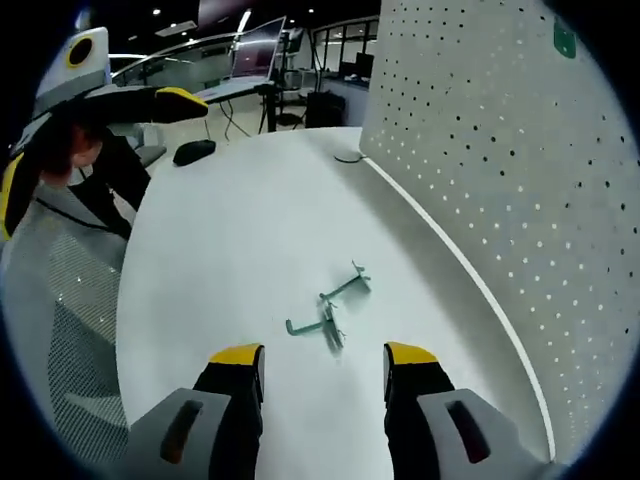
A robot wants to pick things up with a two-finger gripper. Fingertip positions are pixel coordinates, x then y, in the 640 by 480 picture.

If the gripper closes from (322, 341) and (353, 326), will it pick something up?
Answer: Yes

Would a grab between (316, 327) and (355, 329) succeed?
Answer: Yes

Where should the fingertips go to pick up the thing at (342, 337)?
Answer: [[319, 336], [350, 321]]

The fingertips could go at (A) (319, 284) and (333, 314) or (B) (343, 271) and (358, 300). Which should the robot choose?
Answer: B

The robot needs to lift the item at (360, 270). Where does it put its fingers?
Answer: [[332, 271], [364, 306]]

